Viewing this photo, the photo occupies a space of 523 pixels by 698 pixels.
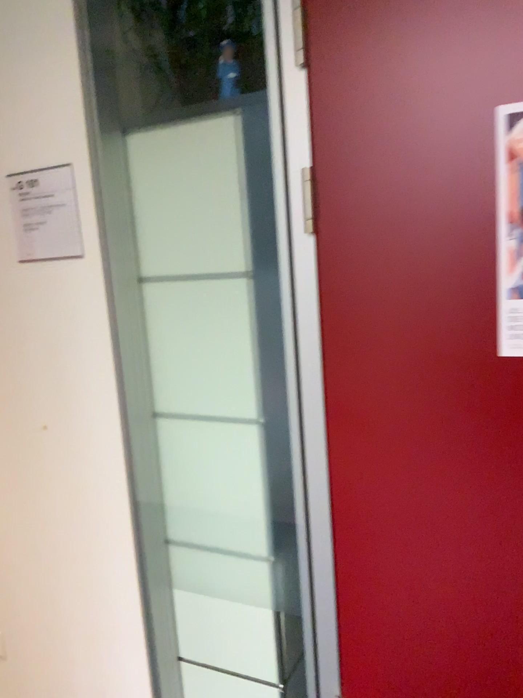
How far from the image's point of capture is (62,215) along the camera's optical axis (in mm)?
1401

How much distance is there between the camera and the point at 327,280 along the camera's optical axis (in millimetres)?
1142

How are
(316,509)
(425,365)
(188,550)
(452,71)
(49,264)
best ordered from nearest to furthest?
(452,71), (425,365), (316,509), (49,264), (188,550)

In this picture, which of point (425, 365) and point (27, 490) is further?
point (27, 490)

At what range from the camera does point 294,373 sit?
1.20 metres

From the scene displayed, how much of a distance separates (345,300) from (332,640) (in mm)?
745

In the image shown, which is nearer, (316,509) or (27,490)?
(316,509)

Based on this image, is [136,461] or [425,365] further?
[136,461]

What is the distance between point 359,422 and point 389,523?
212 millimetres

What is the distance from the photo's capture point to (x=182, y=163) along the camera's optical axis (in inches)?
53.7

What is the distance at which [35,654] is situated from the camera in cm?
173

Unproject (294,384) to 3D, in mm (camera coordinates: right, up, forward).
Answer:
(70, -89, 1206)

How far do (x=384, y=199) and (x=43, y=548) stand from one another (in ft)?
4.33

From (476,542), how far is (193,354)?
0.75 m

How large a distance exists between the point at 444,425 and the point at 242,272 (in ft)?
1.82

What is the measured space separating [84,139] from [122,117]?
0.44ft

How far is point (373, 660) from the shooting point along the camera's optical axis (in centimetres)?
124

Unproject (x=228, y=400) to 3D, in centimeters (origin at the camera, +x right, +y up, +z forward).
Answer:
(-8, -14, 142)

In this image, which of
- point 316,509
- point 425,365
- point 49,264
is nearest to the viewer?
point 425,365

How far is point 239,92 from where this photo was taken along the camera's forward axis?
4.41 ft

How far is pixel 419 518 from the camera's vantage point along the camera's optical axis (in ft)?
3.74

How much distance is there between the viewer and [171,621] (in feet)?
5.28

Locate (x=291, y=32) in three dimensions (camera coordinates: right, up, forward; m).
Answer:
(0.06, 0.57, 1.07)
